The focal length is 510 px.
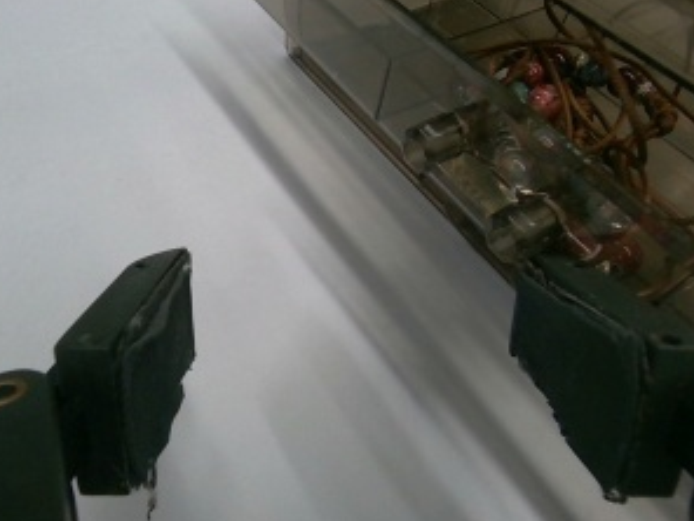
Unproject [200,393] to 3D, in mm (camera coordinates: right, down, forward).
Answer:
(-37, 34, 127)

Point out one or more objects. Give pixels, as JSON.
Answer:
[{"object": "clear latch", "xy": [505, 177]}, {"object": "box", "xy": [470, 102]}]

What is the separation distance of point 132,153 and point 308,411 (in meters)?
0.10

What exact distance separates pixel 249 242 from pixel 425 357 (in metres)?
0.06

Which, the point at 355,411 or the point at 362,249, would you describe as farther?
the point at 362,249

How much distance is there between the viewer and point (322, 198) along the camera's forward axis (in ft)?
0.54

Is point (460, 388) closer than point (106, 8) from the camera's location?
Yes

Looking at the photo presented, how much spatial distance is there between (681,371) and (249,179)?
13.0cm

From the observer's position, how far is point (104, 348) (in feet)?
0.21

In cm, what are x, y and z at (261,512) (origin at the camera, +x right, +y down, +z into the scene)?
(-1.9, 5.7, 11.4)

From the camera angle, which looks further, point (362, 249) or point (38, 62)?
point (38, 62)

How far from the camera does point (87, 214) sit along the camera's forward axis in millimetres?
152

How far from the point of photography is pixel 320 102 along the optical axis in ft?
0.62

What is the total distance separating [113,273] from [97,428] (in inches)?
3.36

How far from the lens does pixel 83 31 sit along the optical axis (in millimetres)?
199

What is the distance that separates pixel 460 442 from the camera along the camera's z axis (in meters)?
0.13

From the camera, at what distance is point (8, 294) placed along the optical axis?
5.29 inches

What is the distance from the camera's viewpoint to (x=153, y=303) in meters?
0.08
